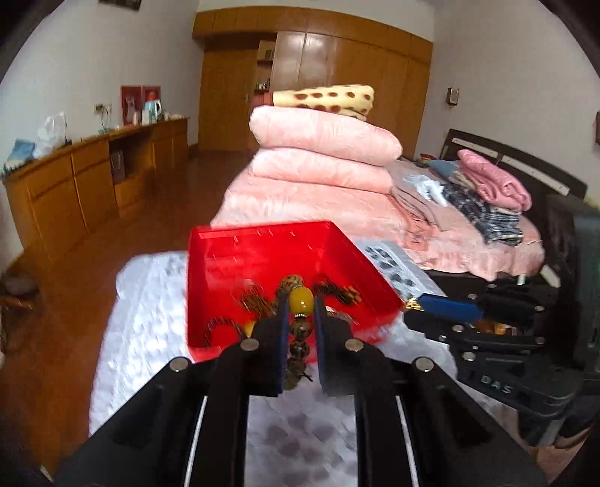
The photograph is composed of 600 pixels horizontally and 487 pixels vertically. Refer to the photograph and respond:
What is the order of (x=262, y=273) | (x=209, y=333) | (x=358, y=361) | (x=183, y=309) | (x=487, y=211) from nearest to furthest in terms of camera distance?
(x=358, y=361)
(x=209, y=333)
(x=183, y=309)
(x=262, y=273)
(x=487, y=211)

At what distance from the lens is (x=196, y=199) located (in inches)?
67.49

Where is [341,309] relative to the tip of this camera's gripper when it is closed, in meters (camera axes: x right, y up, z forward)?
(0.058, -0.057, 0.191)

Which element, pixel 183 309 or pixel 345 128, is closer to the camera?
pixel 183 309

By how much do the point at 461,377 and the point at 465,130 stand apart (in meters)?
2.88

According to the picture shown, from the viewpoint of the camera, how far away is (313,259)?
0.43m

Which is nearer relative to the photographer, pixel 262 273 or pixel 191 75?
pixel 262 273

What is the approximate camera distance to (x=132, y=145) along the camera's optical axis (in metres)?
1.55

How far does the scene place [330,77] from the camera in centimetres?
258.0

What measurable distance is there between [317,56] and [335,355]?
11.654ft

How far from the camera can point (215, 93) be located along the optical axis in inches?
119.38

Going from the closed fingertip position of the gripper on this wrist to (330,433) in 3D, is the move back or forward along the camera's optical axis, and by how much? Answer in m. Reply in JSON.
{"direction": "forward", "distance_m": 0.043}

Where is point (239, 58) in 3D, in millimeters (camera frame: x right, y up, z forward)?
(-1005, 3037, 2701)

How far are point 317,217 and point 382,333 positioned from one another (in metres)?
0.56

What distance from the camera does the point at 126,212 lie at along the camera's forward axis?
1.39 m

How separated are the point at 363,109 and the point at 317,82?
243.4 centimetres

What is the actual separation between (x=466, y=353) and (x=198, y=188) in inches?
86.13

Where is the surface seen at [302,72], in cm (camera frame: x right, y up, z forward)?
(0.9, 241.2, 254.7)

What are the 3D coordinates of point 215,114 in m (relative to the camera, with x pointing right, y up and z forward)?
(-1.458, 2.221, 3.231)

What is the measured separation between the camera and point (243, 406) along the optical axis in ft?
0.18

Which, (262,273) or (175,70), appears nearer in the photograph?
(262,273)

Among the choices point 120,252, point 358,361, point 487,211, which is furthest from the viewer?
point 120,252

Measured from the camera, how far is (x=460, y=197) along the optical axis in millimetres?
1019

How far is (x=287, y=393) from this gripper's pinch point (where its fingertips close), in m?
0.15

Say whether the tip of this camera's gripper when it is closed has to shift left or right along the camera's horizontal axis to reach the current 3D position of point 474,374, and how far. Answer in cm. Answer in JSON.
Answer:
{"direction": "right", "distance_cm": 8.7}

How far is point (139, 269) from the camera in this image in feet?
1.08

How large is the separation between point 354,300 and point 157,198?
190.5 centimetres
